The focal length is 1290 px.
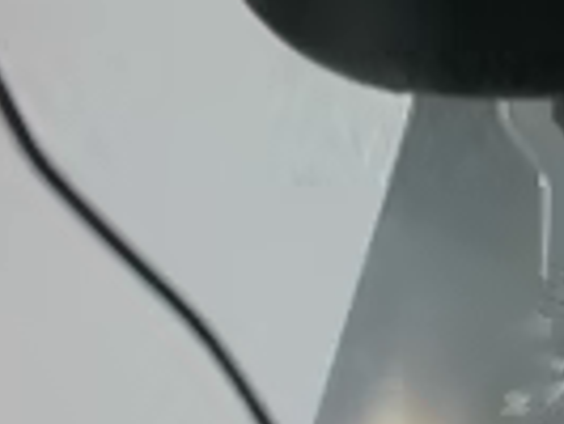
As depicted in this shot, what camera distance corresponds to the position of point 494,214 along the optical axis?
1.069 ft

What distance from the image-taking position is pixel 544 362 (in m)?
0.306

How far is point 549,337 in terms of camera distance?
30.8cm

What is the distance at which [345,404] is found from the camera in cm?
31.9

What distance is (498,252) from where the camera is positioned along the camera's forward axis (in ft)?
1.055
